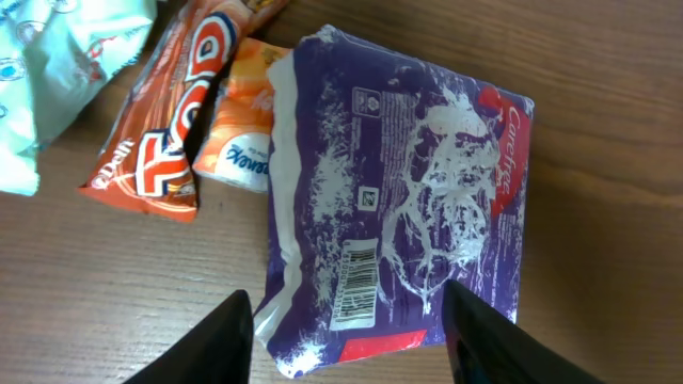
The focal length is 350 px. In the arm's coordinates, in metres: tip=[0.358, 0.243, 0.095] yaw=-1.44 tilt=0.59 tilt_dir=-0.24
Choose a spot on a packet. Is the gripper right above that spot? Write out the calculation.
Packet: at (231, 161)
Spot straight below the gripper: (321, 300)
Gap right in the picture ~ -0.034 m
Gap up in the picture ~ 0.055 m
Picture right, in the arm's axes = (cos(yaw), sin(yaw)) = (cos(-1.44), sin(-1.44)) = (0.130, -0.991)
Picture up, in the arm's axes = (-sin(yaw), cos(yaw)) = (0.991, 0.130)
Move = gap right * picture right + gap up * picture up = -0.034 * (0.130, -0.991) + 0.055 * (0.991, 0.130) = (0.050, 0.041) m
Target = tip + move = (0.358, 0.243) + (0.050, 0.041) = (0.408, 0.284) m
Distance to move = sqrt(0.050**2 + 0.041**2) = 0.065 m
Lined up (within 0.02 m)? 0.065 >= 0.02, so no
